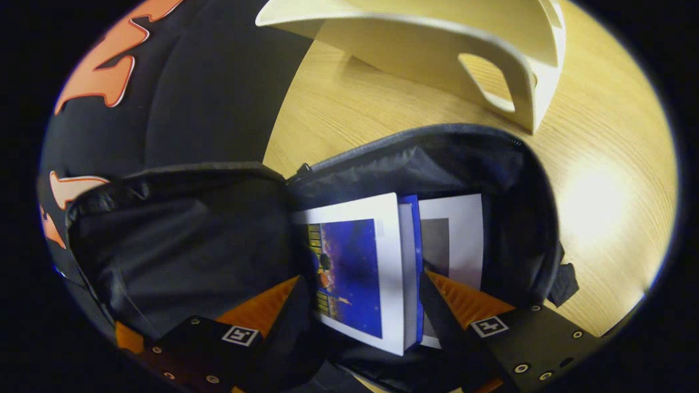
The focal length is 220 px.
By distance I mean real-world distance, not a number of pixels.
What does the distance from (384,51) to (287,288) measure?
0.711 feet

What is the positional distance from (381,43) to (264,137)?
45.2 centimetres

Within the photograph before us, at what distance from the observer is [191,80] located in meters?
0.283

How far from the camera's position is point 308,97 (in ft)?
1.193

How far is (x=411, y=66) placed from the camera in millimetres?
150

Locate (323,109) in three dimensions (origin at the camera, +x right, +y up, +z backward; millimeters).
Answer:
(-44, 164, -328)

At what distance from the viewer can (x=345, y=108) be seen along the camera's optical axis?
288 millimetres

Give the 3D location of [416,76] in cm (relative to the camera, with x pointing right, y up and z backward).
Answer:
(6.8, 13.8, -17.6)

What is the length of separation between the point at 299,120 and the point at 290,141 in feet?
0.170

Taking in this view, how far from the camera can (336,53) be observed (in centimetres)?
30.8

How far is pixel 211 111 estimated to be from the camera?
0.375 metres

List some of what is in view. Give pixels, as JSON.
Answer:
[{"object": "pale shelf", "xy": [433, 19]}, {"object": "book", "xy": [358, 272]}, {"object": "wooden table", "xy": [601, 165]}, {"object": "bag", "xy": [192, 233]}]

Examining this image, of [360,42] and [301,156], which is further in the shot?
[301,156]

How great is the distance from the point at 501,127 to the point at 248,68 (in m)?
0.477

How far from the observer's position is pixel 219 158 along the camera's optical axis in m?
0.435

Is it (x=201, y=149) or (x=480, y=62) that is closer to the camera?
(x=480, y=62)

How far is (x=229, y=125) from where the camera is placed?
42.3 centimetres
